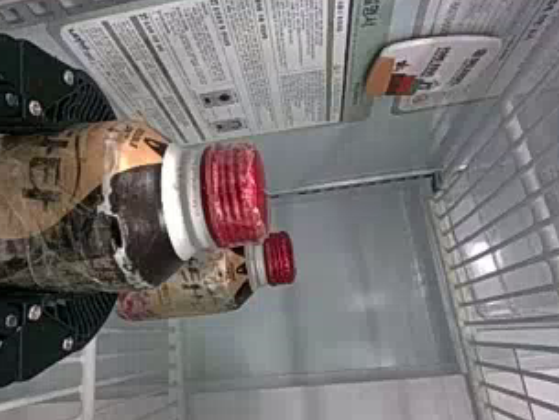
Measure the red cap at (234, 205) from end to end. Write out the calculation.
Actual size ~ 3.1 cm
Endpoints: (228, 146), (239, 242)
Size in the image = sqrt((239 - 228)**2 + (242 - 146)**2) = 97 px
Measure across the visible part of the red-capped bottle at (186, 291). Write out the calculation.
Actual size ~ 12.6 cm
Endpoints: (118, 312), (294, 259)
Size in the image = sqrt((294 - 118)**2 + (312 - 259)**2) = 184 px
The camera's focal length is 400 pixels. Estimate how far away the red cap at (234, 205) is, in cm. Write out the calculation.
Distance = focal length * actual size / size in the image = 400 * 3.1 / 97 = 12.8 cm
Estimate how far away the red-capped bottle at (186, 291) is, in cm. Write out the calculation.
Distance = focal length * actual size / size in the image = 400 * 12.6 / 184 = 27.4 cm
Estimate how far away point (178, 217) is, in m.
0.116
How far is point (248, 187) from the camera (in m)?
0.120
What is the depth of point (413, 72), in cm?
23.1
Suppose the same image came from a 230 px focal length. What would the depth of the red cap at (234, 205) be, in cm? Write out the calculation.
Distance = focal length * actual size / size in the image = 230 * 3.1 / 97 = 7.4 cm
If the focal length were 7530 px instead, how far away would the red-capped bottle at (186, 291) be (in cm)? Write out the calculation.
Distance = focal length * actual size / size in the image = 7530 * 12.6 / 184 = 515.6 cm
